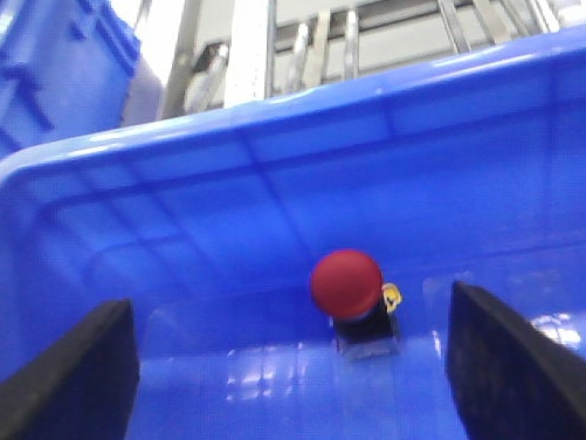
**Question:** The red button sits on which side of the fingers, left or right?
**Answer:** Right.

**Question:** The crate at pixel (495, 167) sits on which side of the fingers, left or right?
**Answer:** Right.

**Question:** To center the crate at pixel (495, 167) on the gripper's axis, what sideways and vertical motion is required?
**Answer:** Right by 105 mm, down by 28 mm.

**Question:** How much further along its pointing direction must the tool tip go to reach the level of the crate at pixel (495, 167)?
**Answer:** 179 mm.

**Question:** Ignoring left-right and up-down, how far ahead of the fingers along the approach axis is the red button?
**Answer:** 163 mm.

